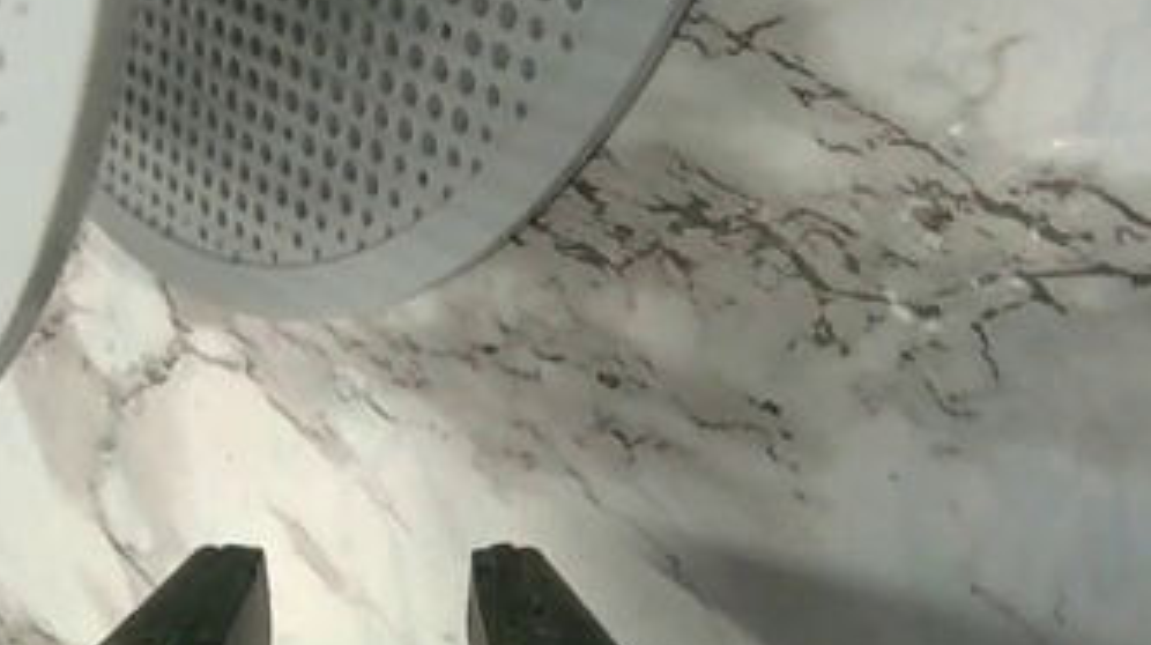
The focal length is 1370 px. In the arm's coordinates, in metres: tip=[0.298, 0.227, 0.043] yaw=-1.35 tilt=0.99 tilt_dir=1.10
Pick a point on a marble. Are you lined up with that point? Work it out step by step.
Marble: at (1007, 379)
Going straight down, the gripper lands at: (561, 504)
Offset right in the picture ≈ 0.054 m
Offset up in the picture ≈ 0.029 m
Picture right, in the arm's axes = (cos(yaw), sin(yaw)) = (cos(-1.35), sin(-1.35)) = (0.219, -0.976)
Picture up, in the arm's axes = (-sin(yaw), cos(yaw)) = (0.976, 0.219)
Move = offset right · picture right + offset up · picture up = 0.054 · (0.219, -0.976) + 0.029 · (0.976, 0.219) = (0.040, -0.046) m
New position = tip + move = (0.298, 0.227) + (0.040, -0.046) = (0.338, 0.181) m
Length of the move = √(0.040² + (-0.046)²) = 0.061 m
Lined up (within 0.02 m)? 0.061 ≥ 0.02, so no
